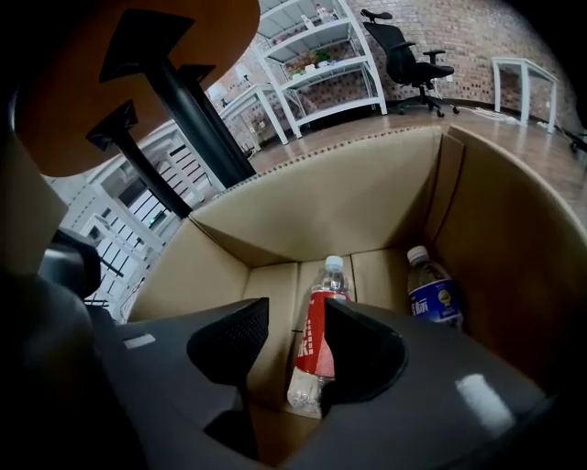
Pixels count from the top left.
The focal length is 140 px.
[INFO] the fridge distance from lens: fridge not visible
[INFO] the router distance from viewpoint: not in this picture
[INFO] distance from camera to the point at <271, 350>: 20.0 cm
